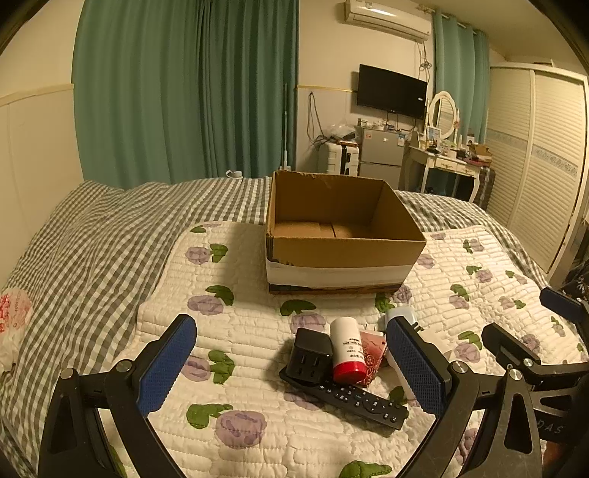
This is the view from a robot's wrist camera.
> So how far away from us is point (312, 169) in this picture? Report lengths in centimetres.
roughly 225.9 centimetres
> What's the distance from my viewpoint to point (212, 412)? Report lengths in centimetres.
roughly 15.5 centimetres
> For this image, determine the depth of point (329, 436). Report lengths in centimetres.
roughly 15.8 centimetres
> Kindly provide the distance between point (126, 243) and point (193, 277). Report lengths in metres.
roughly 0.148 metres
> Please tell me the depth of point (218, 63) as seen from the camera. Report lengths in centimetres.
roughly 169.9 centimetres
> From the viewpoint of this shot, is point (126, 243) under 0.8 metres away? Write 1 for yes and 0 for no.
1
